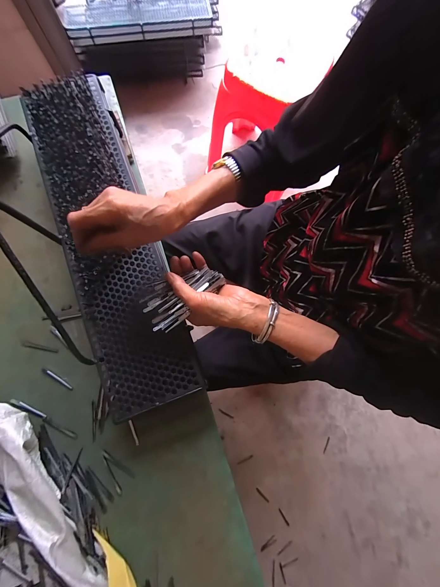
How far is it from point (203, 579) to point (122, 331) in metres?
0.394

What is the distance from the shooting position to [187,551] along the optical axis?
1.200 ft

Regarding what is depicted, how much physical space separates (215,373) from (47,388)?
30.5 cm

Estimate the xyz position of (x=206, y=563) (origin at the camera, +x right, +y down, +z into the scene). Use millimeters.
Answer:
(-21, 416, 360)

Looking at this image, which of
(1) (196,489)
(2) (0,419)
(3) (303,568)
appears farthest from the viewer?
(3) (303,568)

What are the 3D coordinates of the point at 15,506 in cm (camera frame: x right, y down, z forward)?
(-28.3, 29.4, 32.3)

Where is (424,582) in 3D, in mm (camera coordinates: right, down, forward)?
(767, 1086, 878)

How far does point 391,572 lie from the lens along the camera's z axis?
2.858ft

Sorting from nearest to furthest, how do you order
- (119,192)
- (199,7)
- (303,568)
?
(119,192) → (303,568) → (199,7)

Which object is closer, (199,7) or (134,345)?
(134,345)

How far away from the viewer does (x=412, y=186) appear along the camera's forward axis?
0.178 metres

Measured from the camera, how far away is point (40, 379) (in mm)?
404

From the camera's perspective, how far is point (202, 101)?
1.378 m

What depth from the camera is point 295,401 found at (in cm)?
100.1

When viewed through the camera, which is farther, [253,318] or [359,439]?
[359,439]

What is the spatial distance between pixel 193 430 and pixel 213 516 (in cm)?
13.4

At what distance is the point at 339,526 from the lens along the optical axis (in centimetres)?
86.6

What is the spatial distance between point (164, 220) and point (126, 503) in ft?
1.463

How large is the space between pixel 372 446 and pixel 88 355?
3.843 ft

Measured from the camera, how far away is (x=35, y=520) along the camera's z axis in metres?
0.321

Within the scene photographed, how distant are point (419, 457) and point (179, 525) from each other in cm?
115.5

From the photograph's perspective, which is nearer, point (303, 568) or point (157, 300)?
point (157, 300)

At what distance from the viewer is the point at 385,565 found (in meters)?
0.872
